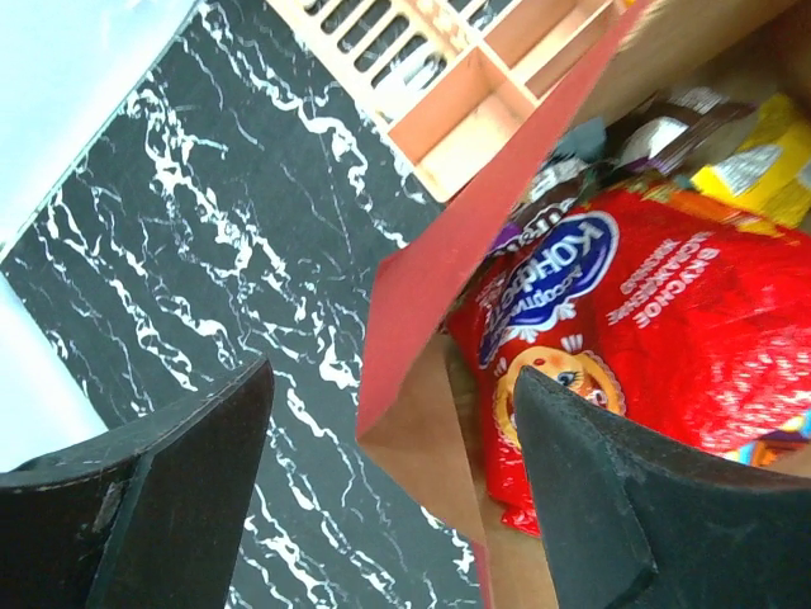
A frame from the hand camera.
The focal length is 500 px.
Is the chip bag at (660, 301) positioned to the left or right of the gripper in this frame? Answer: right
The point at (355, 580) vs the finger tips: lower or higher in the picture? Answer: lower
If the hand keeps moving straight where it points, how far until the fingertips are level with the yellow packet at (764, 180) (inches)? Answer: 6.1 in
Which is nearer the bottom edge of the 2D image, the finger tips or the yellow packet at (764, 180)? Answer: the finger tips
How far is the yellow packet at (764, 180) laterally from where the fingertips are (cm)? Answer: right: 21.0 cm
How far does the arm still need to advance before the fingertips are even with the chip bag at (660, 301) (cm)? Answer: 7.6 cm
